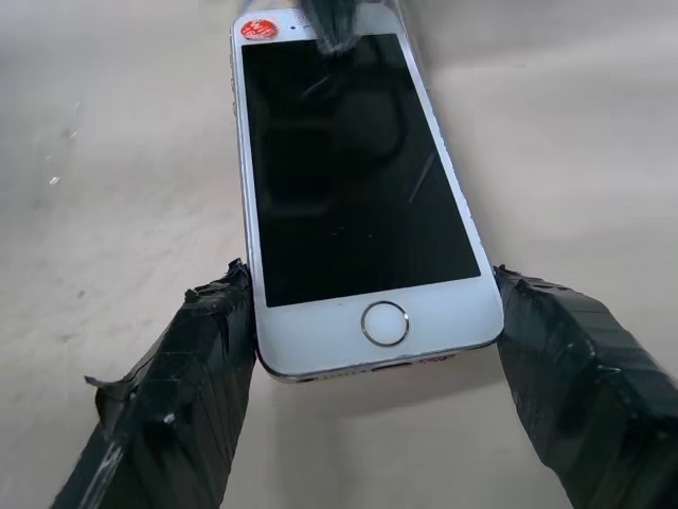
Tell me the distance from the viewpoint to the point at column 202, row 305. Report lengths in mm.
76 millimetres
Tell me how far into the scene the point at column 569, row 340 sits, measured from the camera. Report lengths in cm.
6.7 centimetres
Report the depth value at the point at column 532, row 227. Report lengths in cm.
11.4 centimetres
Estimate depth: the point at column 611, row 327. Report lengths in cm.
6.7 centimetres
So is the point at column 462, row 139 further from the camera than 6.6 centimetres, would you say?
yes
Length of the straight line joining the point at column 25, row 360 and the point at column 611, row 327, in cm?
14.9 centimetres
